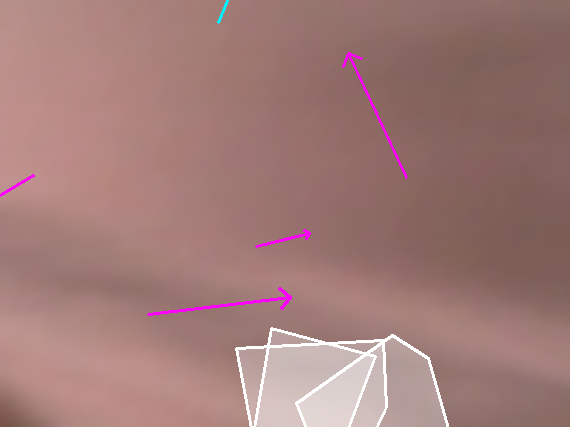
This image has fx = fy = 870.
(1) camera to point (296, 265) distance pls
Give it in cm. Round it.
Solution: 17 cm
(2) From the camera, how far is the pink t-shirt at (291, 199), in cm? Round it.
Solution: 17 cm
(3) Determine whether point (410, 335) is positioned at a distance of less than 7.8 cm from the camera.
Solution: No
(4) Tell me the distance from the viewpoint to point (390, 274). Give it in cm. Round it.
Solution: 17 cm
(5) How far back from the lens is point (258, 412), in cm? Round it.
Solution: 17 cm
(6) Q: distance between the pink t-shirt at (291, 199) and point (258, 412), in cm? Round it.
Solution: 4 cm
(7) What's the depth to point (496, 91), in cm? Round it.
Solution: 17 cm
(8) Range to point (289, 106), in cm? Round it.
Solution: 17 cm
